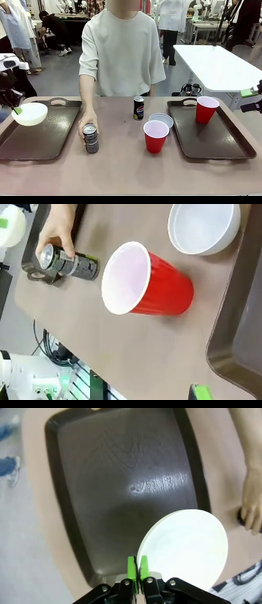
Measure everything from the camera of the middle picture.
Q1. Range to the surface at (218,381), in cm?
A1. 41.0 centimeters.

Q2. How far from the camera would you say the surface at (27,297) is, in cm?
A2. 95.9 centimeters.

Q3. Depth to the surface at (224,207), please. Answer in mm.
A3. 452 millimeters.

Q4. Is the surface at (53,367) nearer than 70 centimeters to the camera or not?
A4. No.

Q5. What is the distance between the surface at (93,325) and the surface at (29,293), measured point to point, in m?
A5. 0.388 meters.

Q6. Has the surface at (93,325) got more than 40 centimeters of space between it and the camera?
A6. Yes.

